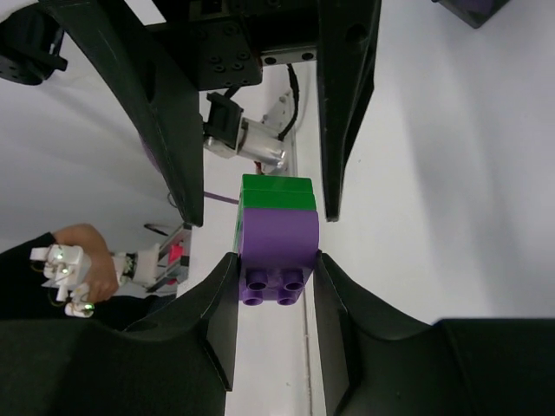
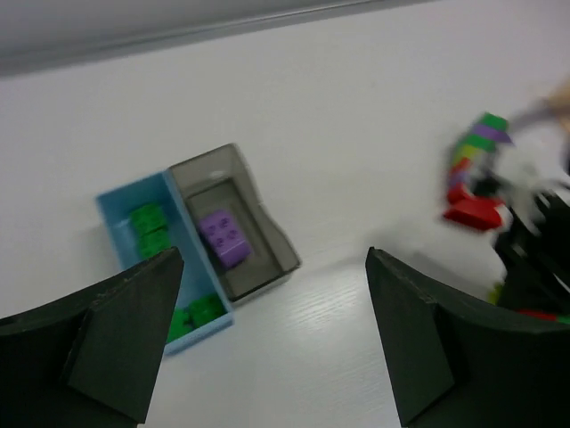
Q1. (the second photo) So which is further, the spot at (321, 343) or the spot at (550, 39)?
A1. The spot at (550, 39)

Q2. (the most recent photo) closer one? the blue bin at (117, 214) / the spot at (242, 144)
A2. The blue bin at (117, 214)

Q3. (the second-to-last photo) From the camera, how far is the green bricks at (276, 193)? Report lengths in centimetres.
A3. About 14.9 cm

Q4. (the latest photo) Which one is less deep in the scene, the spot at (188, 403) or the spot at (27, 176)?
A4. The spot at (188, 403)

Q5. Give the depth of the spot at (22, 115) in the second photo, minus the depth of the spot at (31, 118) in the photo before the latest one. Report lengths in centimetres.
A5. -65.7 cm

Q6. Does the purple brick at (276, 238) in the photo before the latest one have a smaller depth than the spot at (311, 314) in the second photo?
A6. Yes

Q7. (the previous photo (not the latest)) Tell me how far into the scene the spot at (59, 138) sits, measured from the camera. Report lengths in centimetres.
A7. About 119.8 cm

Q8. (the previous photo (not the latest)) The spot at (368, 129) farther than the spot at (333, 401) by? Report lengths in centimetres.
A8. About 34.0 cm

